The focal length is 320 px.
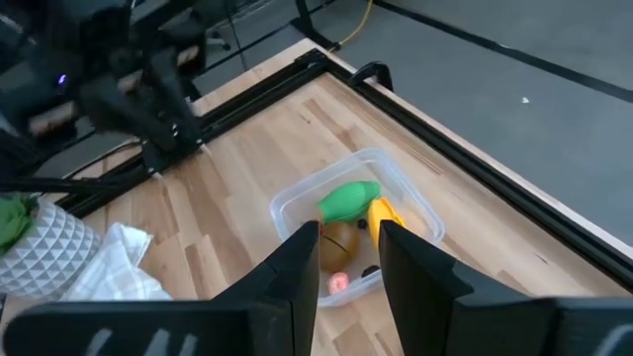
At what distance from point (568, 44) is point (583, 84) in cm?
36.3

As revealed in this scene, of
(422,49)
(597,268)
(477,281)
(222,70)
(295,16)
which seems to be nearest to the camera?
(477,281)

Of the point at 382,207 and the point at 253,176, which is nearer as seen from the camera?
the point at 382,207

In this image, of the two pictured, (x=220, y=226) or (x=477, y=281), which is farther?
(x=220, y=226)

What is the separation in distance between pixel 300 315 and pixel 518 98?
1923mm

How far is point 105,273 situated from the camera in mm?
414

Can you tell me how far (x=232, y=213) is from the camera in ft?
1.72

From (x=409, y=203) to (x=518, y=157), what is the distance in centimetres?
124.3

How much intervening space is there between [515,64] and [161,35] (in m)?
2.02

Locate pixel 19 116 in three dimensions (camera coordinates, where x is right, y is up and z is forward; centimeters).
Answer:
(-23.6, 4.8, 24.7)

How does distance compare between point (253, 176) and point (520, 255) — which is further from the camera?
point (253, 176)

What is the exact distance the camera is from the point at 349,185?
1.434 feet

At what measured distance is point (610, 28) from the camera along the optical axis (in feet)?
5.84

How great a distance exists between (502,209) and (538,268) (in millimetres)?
80

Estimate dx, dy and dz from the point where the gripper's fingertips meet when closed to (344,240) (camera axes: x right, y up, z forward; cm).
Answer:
(1.5, -5.5, 27.2)

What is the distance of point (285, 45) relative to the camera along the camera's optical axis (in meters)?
2.68

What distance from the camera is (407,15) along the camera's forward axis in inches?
97.58

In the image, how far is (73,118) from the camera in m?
0.27

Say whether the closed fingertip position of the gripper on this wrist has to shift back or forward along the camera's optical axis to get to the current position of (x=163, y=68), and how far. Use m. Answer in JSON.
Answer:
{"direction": "forward", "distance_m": 0.181}

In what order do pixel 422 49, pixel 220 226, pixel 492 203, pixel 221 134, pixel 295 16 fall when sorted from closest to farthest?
pixel 492 203 < pixel 220 226 < pixel 221 134 < pixel 422 49 < pixel 295 16

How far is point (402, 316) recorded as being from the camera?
3.32 inches

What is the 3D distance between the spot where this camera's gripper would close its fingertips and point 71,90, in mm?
269

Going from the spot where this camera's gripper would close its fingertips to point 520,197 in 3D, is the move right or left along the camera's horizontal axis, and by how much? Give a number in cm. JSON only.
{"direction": "right", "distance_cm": 23.1}

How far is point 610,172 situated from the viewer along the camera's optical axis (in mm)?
1269

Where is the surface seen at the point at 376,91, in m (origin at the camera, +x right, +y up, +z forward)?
(0.099, 0.162, 0.597)

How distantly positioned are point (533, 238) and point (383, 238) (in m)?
0.36

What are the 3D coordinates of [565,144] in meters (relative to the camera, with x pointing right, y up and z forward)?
(1.066, 0.147, 1.399)
